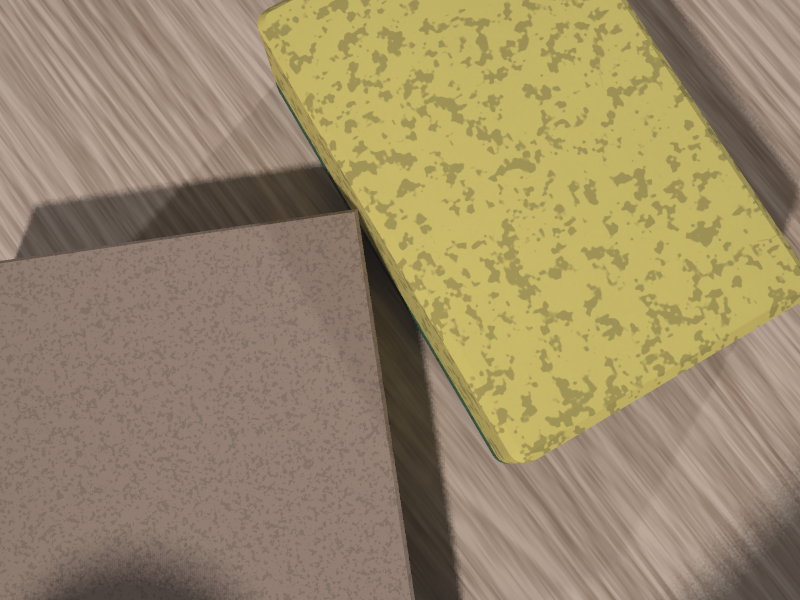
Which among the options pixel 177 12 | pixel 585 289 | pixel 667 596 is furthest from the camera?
pixel 177 12

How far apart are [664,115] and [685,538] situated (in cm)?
9.7

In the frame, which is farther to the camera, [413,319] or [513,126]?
[413,319]

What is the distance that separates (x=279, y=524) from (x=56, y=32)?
138 millimetres

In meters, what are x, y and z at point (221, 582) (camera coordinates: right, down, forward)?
(-0.036, 0.058, 0.194)

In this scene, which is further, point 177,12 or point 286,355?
point 177,12

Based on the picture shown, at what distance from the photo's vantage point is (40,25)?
0.242 meters

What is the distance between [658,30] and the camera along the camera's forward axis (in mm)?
241

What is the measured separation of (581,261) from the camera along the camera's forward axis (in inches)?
7.62

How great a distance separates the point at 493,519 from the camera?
220mm

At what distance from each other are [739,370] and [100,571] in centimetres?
15.1

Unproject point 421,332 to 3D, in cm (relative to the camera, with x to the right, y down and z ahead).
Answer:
(0.5, 0.8, 22.5)

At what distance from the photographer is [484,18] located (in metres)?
0.203

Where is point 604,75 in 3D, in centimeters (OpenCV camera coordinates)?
(4.3, -4.7, 20.0)

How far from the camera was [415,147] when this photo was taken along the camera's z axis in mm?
198

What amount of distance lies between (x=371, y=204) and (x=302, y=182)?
0.143 ft

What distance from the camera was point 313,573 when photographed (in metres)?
0.195

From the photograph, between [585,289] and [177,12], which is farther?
[177,12]

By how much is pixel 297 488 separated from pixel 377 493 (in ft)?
0.055

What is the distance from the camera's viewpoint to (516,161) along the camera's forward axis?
0.197 metres

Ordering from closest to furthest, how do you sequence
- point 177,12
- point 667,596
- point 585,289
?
1. point 585,289
2. point 667,596
3. point 177,12

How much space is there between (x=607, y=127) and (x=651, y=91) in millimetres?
12

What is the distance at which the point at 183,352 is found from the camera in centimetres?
20.2
